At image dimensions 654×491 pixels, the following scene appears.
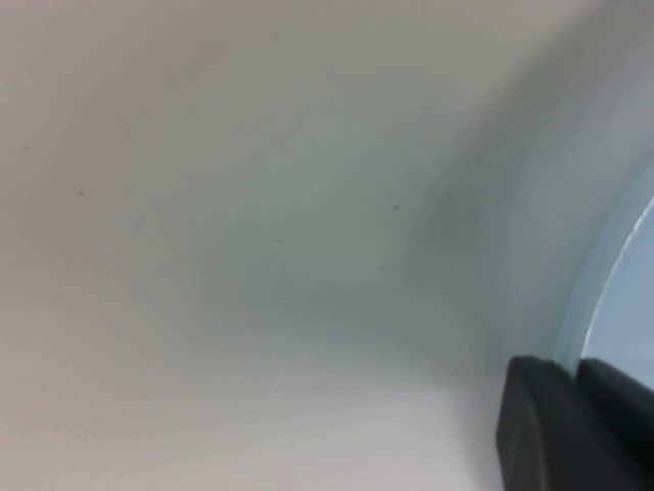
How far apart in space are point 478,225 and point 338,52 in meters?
0.045

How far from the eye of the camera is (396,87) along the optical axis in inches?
4.88

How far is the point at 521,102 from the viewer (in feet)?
0.416

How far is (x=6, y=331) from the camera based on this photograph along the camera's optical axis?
4.93 inches

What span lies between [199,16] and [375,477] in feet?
0.327

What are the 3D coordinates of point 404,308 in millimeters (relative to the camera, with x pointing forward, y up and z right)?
(130, -12, 16)

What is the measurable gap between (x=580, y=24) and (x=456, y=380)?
0.077 meters

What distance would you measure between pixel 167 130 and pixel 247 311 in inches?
1.54

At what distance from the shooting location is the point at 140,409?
5.00 inches

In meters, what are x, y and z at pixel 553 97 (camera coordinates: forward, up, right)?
(0.127, 0.031, 0.046)

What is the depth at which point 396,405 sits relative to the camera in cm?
13.2

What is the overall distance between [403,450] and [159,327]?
0.188ft

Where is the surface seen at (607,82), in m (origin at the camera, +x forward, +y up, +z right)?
(0.129, 0.035, 0.057)

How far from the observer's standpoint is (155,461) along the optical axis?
129 mm

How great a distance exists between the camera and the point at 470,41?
124 millimetres

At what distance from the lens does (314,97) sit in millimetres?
122

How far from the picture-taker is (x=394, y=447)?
0.436 feet

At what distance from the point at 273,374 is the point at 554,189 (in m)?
0.070
